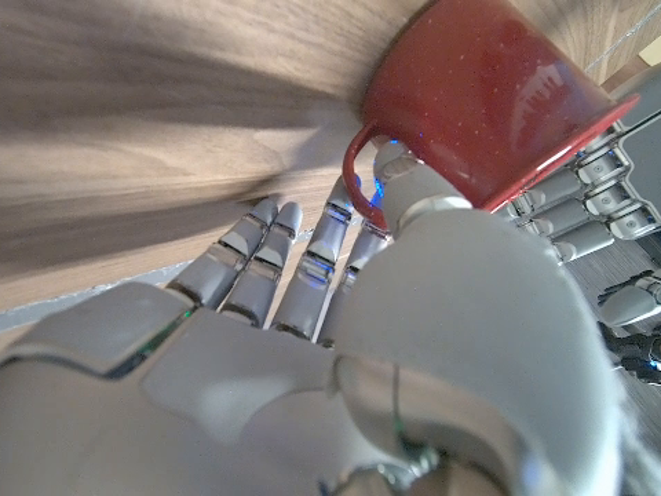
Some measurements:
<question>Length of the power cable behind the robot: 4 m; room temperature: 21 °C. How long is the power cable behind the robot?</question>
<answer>4 m</answer>
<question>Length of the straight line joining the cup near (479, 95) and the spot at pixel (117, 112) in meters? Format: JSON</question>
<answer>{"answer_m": 0.122}</answer>
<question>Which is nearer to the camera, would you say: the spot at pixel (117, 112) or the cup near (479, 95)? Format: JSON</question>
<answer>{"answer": "spot at pixel (117, 112)"}</answer>
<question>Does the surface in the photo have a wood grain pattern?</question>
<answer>Yes, the surface has a wood grain pattern.</answer>
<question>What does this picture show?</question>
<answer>A grey robotic hand reaches for the handle of a red mug on a wooden surface, with parts of another robotic hand visible at the right.</answer>
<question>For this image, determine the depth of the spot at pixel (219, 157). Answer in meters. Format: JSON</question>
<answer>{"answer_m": 0.124}</answer>
